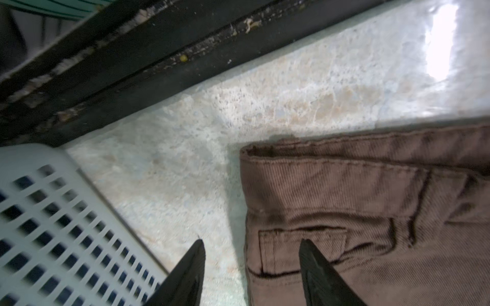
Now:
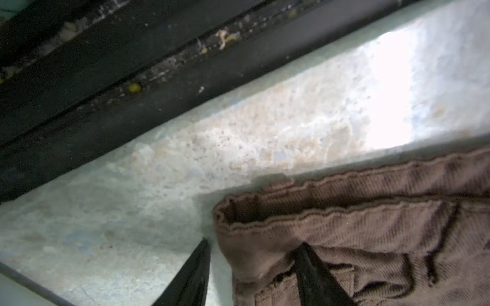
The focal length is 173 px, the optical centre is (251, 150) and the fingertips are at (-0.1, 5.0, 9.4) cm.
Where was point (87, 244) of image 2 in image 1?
[140, 168]
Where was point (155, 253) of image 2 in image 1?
[184, 183]
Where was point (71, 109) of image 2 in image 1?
[139, 72]
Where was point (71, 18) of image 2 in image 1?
[143, 7]
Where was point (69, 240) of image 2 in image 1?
[129, 163]
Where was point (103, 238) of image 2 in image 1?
[151, 165]
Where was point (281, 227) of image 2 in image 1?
[284, 161]
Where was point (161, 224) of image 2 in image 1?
[191, 158]
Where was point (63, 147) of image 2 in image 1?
[133, 97]
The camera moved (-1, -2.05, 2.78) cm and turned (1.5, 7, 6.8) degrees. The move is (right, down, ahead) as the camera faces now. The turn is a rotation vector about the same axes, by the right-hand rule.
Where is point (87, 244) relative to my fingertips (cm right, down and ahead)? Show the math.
Match in image 1: (140, 168)
Lens distortion: small, but non-square pixels can throw off triangulation
Estimated depth ≈ 9.4 cm
Right of the camera ≈ -9.0 cm
Down from the camera ≈ 4.8 cm
From the fingertips = (right, down, depth) − fingertips = (-9.0, 4.8, 9.4) − (-0.1, 5.0, 9.4) = (-8.9, -0.2, 0.0) cm
Between the fingers? no
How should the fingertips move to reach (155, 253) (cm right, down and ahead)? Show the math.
Match in image 1: (184, 183)
Lens distortion: small
With the camera's turn undone = (184, 183) rotated by (-1.5, -7, -6.8) degrees = (163, 199)
Disparity in y = 199 − 253 = -54 px
Pixels from centre = 199 − 150 = 49 px
Depth = (focal length × move down − pixels from centre × move ahead) / disparity = (173 × (-2.05) − 49 × 2.78) / (-54) = (-354.65 − 136.22) / (-54) = -490.87 / (-54) = 9.1 cm
Right of the camera ≈ -5.1 cm
Down from the camera ≈ 5.1 cm
From the fingertips = (right, down, depth) − fingertips = (-5.1, 5.1, 9.1) − (-0.1, 5.0, 9.4) = (-5.0, 0.1, -0.3) cm
Between the fingers? no
